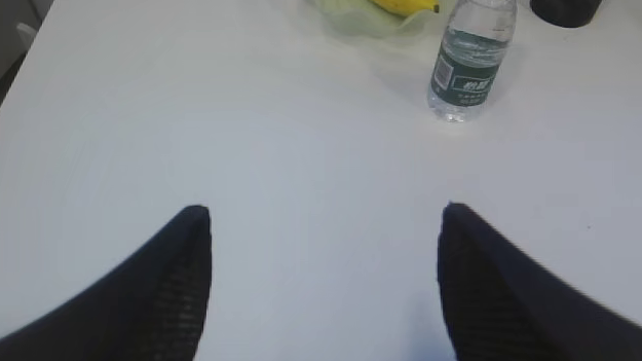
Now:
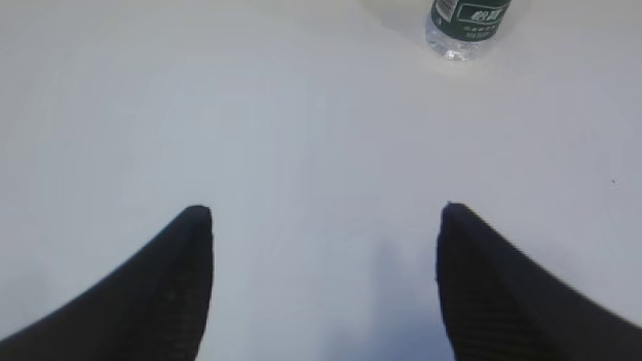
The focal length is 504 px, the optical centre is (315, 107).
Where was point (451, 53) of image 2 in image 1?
[449, 116]
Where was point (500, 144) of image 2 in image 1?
[492, 195]
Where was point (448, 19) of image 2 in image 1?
[444, 87]
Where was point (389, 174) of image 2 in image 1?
[396, 219]
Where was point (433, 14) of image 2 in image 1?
[433, 84]
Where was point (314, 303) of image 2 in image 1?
[332, 328]
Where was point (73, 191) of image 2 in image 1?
[132, 231]
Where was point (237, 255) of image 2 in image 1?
[267, 286]
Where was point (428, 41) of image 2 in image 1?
[429, 105]
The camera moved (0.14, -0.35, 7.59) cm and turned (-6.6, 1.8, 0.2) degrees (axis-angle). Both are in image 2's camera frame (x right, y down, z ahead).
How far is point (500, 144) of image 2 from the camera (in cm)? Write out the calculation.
In image 1: (492, 195)
Lens distortion: small
With the camera's turn undone = (492, 195) rotated by (6.6, -1.8, -0.2) degrees = (472, 135)
Parallax in x = 472 - 500 = -28 px
Pixels from centre = 472 - 315 = 157 px
Depth = (focal length * move right - pixels from centre * move ahead) / parallax = (504 * 0.14 - 157 * 7.59) / (-28) = (70.56 - 1191.63) / (-28) = -1121.07 / (-28) = 40.0 cm
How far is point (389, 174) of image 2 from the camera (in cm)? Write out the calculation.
In image 1: (396, 219)
Lens distortion: small
With the camera's turn undone = (396, 219) rotated by (6.6, -1.8, -0.2) degrees = (379, 159)
Parallax in y = 159 - 174 = -15 px
Pixels from centre = 159 - 107 = 52 px
Depth = (focal length * move down - pixels from centre * move ahead) / parallax = (504 * (-0.35) - 52 * 7.59) / (-15) = (-176.4 - 394.68) / (-15) = -571.08 / (-15) = 38.1 cm
